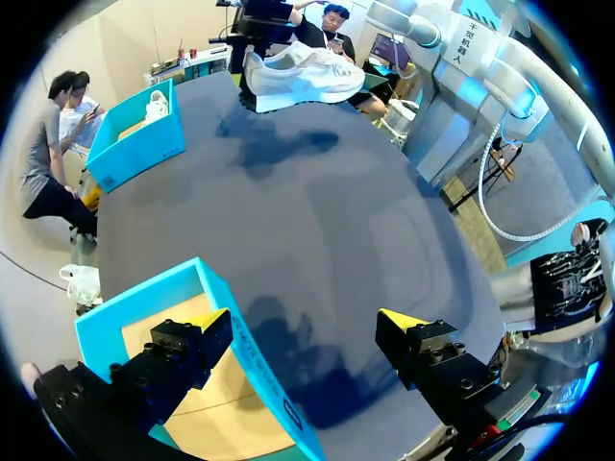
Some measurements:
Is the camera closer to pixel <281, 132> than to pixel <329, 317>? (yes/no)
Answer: No
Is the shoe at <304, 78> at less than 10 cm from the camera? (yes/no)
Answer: No
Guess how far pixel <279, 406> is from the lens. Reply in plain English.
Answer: The depth is 18.9 cm.
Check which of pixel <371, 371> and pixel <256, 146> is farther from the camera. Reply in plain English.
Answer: Pixel <256, 146> sits farther back.
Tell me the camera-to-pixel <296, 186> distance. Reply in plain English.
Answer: It's roughly 47.4 cm from the lens.
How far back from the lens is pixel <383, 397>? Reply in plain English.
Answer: Maybe 29.5 cm.
